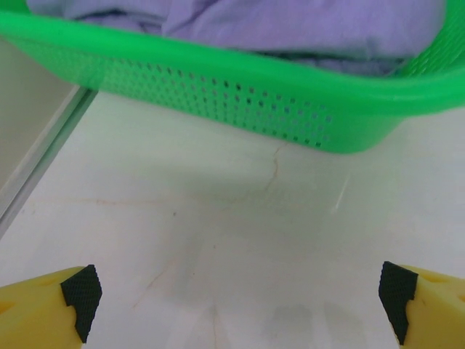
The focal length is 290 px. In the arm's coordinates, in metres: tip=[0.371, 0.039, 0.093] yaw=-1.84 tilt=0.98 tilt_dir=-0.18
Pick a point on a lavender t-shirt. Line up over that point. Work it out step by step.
Lavender t-shirt: at (290, 25)
Going straight down, the gripper lands at: (255, 305)
Gap right in the image ≈ 0.031 m
Gap up in the image ≈ 0.132 m
Image right, in the arm's axes = (cos(yaw), sin(yaw)) = (cos(-1.84), sin(-1.84)) = (-0.266, -0.964)
Image up, in the arm's axes = (-sin(yaw), cos(yaw)) = (0.964, -0.266)
Move = gap right * image right + gap up * image up = 0.031 * (-0.266, -0.964) + 0.132 * (0.964, -0.266) = (0.119, -0.065) m
Target = tip + move = (0.371, 0.039) + (0.119, -0.065) = (0.490, -0.026) m
Distance to move = sqrt(0.119^2 + (-0.065)^2) = 0.136 m
Lined up already (within 0.02 m)? 0.136 >= 0.02, so no
